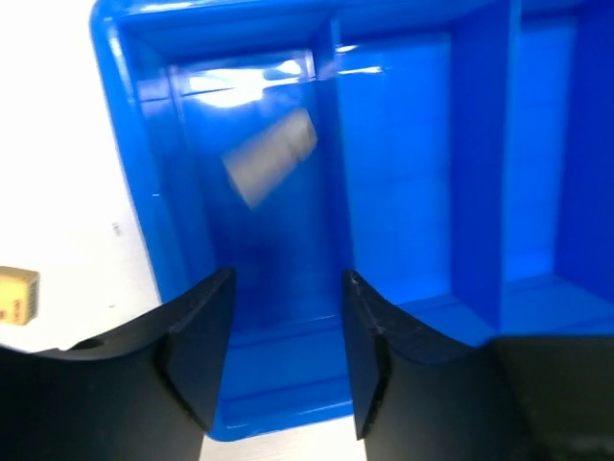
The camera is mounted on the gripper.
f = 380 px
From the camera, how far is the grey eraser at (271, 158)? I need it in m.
0.216 m
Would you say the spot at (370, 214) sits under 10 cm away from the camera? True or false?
false
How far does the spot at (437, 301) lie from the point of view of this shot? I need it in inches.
10.4 in
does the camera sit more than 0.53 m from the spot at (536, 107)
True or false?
false
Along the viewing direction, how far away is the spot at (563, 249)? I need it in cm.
26.5 cm
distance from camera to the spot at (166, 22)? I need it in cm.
13.8 cm
